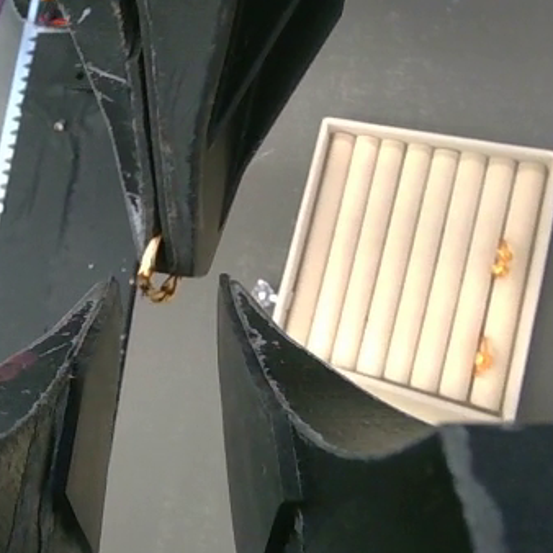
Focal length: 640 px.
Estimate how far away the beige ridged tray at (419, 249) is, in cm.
34.3
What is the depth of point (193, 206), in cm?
13.8
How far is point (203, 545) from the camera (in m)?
0.387
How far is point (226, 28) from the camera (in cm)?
11.1
